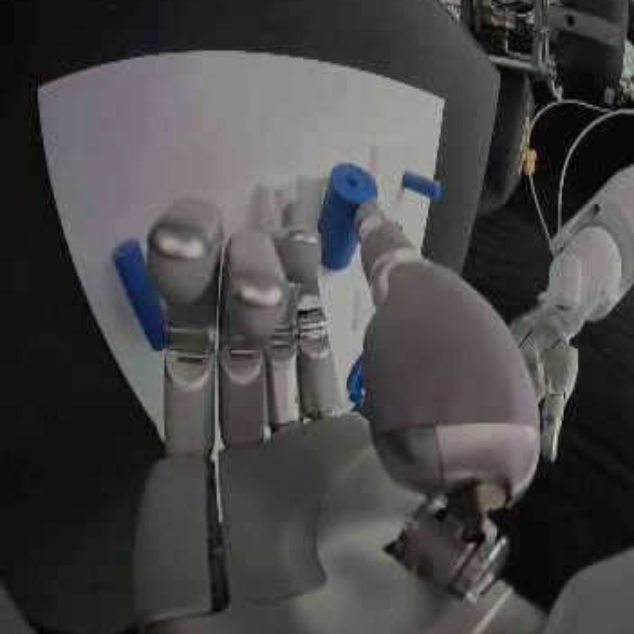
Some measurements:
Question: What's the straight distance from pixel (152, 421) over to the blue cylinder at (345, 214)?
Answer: 187 millimeters

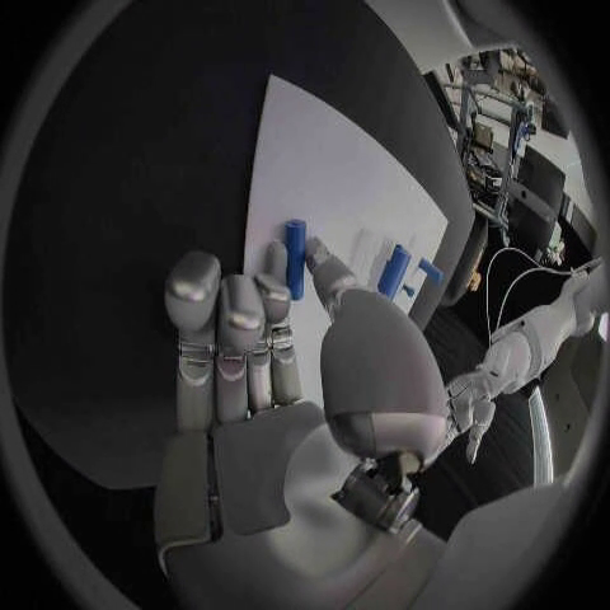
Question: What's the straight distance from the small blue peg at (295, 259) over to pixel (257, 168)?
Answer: 57 millimeters

